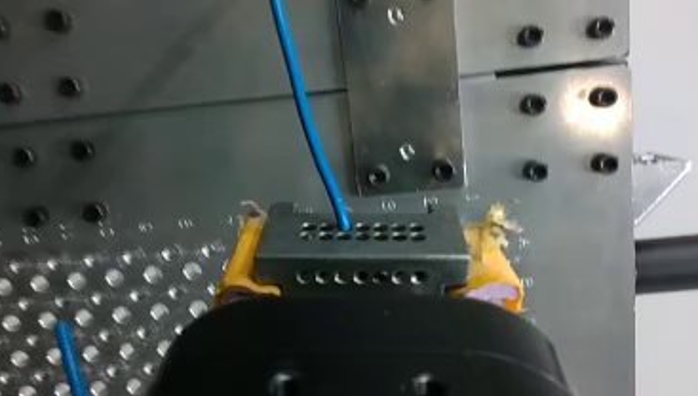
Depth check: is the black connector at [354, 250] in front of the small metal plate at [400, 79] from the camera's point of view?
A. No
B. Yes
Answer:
B
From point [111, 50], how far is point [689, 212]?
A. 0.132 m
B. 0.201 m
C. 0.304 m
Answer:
C
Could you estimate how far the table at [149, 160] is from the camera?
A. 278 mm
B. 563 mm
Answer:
A
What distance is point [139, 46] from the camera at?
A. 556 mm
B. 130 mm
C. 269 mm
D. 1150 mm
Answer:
C
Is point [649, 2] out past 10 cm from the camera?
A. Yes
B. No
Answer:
A
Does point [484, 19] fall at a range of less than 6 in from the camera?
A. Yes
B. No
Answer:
B
